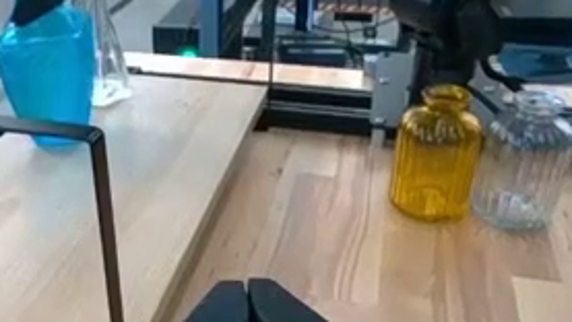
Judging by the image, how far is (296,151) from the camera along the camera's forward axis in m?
0.639

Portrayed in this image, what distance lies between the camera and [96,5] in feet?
1.852

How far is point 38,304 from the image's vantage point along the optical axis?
1.177 ft

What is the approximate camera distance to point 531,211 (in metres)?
0.535

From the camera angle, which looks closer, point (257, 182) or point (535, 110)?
point (535, 110)

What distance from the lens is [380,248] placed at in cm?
50.8

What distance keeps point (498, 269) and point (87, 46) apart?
35.3 cm

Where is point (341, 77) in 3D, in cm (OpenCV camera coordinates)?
(6.1, -9.5, 79.1)

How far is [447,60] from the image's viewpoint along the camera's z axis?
24.81 inches

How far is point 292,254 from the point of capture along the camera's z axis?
0.493m

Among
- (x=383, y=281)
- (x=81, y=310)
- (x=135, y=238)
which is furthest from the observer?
(x=383, y=281)

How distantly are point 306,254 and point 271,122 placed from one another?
8.73 inches

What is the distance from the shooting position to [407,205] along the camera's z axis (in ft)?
1.792

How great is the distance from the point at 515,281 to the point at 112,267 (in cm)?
30.8

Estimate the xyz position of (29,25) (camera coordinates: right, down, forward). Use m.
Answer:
(-0.193, -0.103, 0.487)

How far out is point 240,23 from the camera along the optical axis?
222.9 cm

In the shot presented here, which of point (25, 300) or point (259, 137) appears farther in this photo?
point (259, 137)

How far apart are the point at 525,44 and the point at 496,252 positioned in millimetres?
1690

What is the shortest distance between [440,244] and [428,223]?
2.9cm

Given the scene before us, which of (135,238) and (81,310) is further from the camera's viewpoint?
(135,238)

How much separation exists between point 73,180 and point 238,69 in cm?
34.9

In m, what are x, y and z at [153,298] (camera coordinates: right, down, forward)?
(-0.076, 0.079, 0.374)

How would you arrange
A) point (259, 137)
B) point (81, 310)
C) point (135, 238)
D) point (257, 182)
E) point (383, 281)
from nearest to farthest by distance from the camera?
point (81, 310) < point (135, 238) < point (383, 281) < point (257, 182) < point (259, 137)
